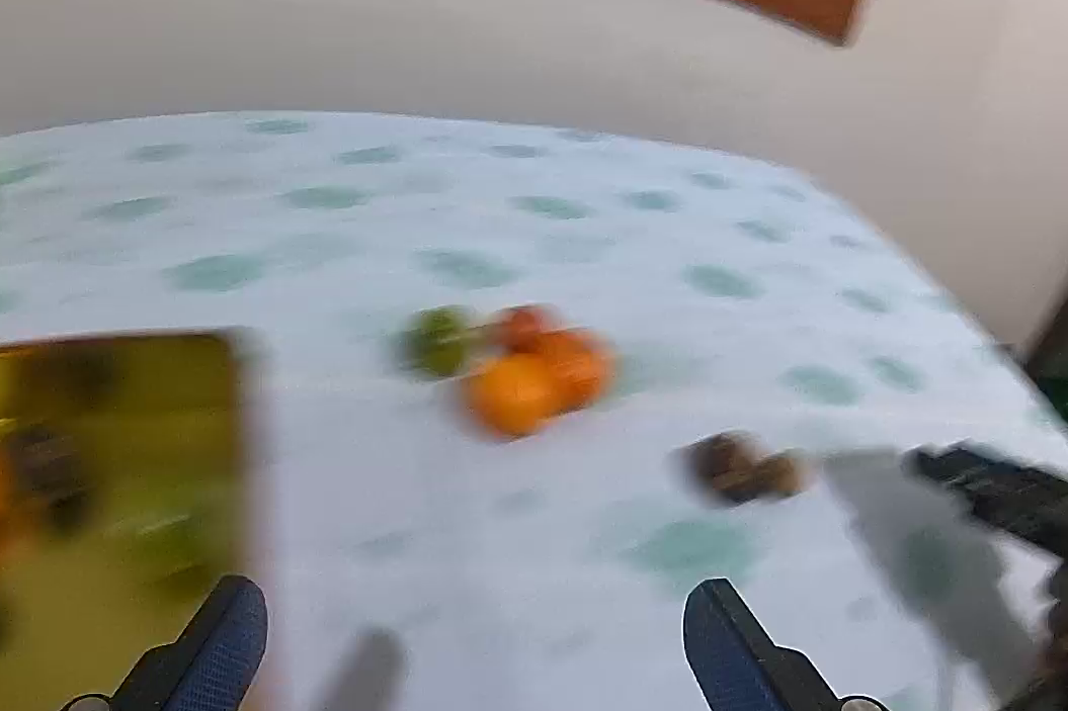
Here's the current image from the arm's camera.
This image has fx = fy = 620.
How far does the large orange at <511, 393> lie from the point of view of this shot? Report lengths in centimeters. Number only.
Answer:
28
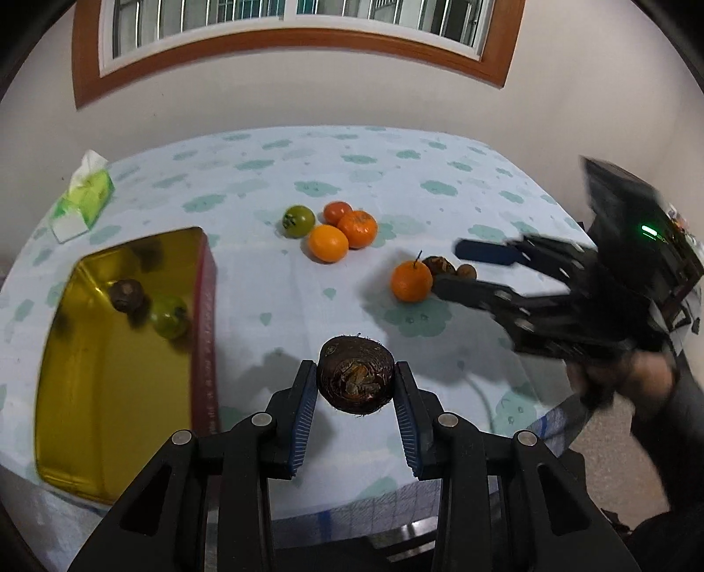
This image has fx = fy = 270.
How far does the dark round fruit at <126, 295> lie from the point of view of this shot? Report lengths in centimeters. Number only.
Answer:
19
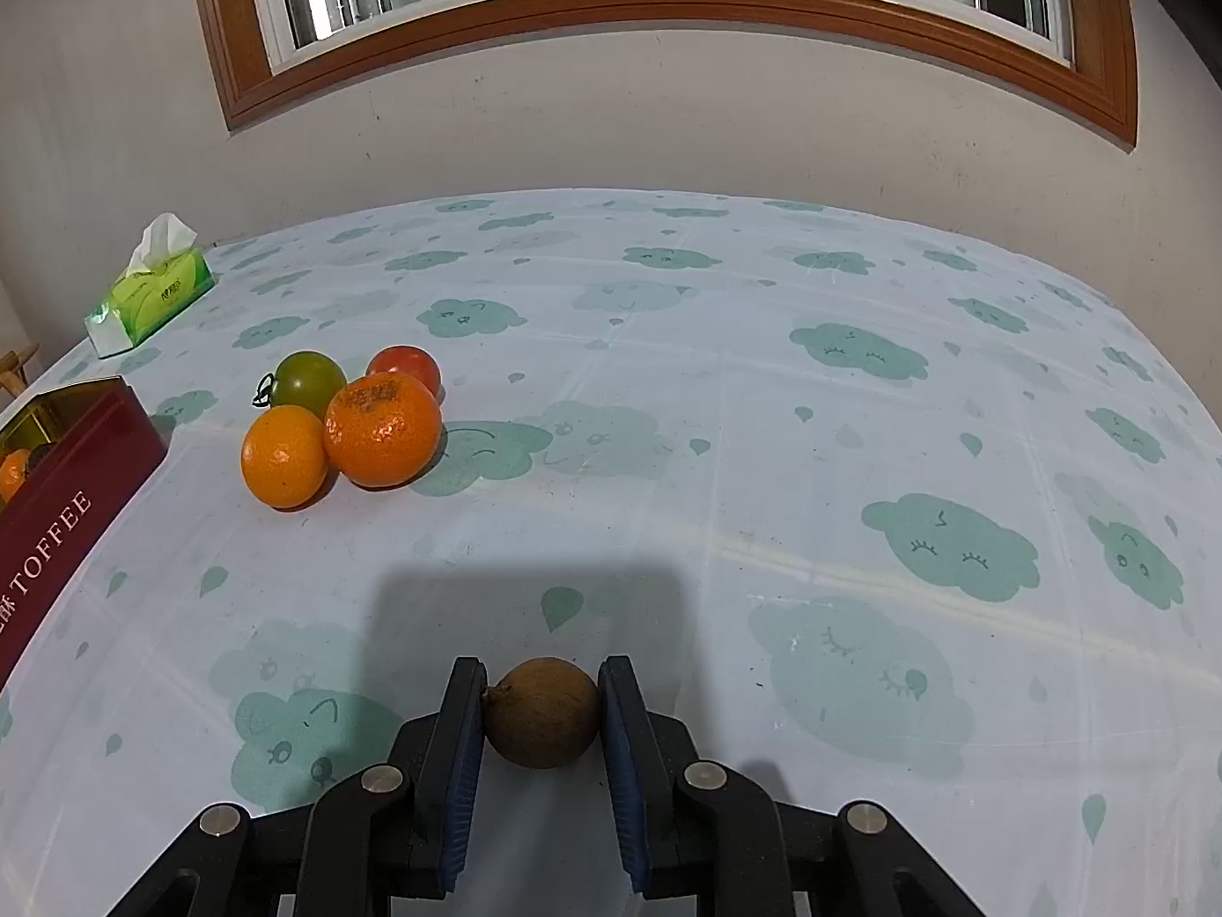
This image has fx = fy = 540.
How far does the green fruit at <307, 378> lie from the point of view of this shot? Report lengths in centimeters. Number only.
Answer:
21
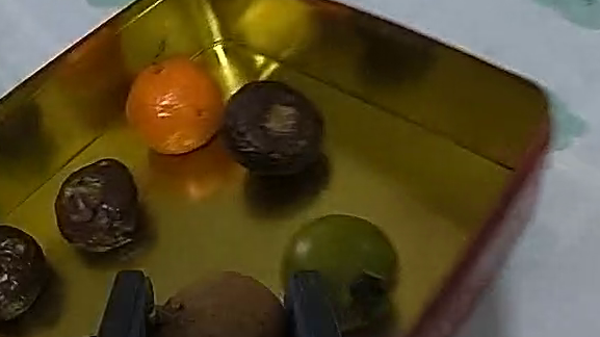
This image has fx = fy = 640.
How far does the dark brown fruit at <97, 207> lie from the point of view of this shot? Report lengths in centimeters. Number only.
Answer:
23
